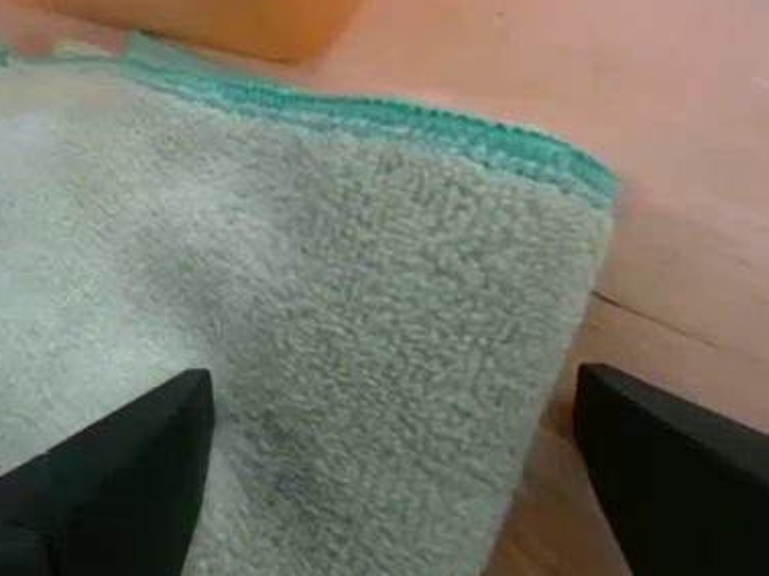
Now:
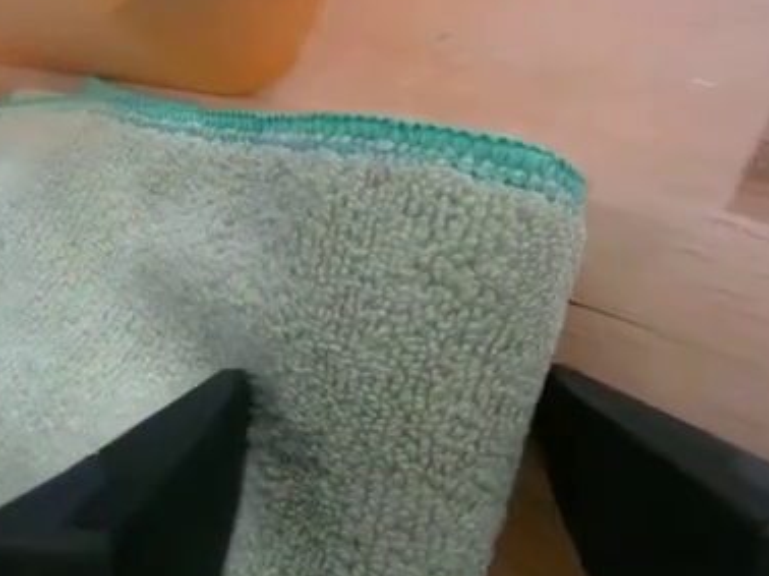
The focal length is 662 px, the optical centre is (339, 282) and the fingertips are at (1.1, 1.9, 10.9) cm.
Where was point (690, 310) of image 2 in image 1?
[735, 321]
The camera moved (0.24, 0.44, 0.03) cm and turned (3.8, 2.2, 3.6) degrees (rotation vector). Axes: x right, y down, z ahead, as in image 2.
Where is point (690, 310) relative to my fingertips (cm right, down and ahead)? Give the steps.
In image 1: (735, 321)
Lens distortion: small
With the camera's turn undone = (735, 321) rotated by (-3.8, -2.2, -3.6) degrees = (706, 340)
Shift in y = 340 - 310 = 30 px
Pixels from centre = 340 - 282 = 58 px
Depth = (focal length * move down - pixels from centre * move ahead) / shift = (662 * 0.44 - 58 * 0.03) / 30 = (291.28 - 1.74) / 30 = 289.54 / 30 = 9.7 cm
Right of the camera = (x - centre x) * depth / focal length = (690 - 339) * 9.7 / 662 = 5.1 cm
Down from the camera = (y - centre y) * depth / focal length = (310 - 282) * 9.7 / 662 = 0.4 cm
Offset = (right, down, depth) - fingertips = (5.1, 0.4, 9.7) - (1.1, 1.9, 10.9) = (4.0, -1.5, -1.2) cm
Between the fingers? no
